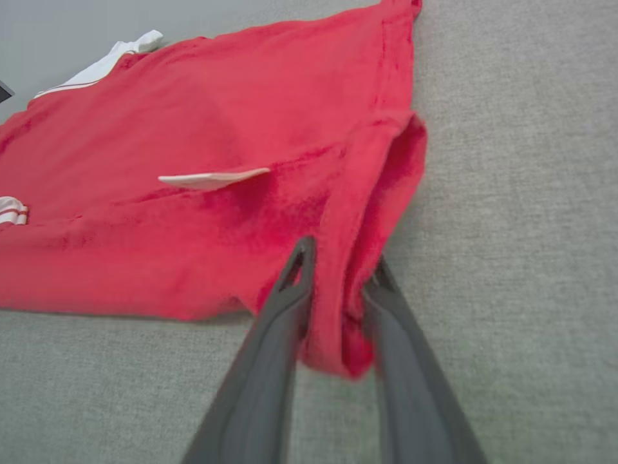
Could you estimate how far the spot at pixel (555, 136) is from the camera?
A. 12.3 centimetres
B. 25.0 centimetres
A

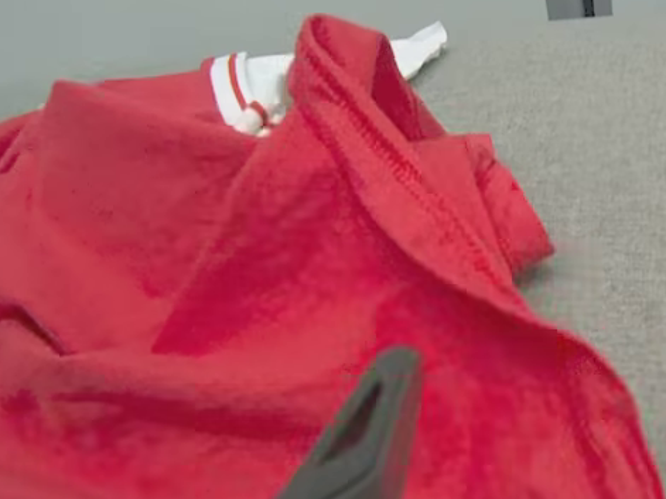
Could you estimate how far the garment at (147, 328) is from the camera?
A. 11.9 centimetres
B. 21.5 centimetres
B

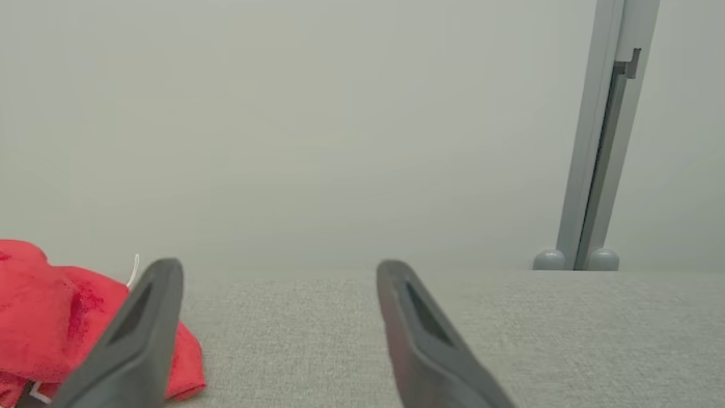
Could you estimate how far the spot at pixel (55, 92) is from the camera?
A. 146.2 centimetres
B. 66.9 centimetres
B

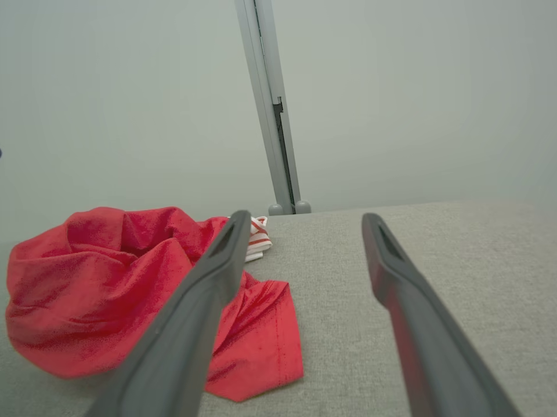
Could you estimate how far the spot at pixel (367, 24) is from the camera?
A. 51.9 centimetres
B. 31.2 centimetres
A

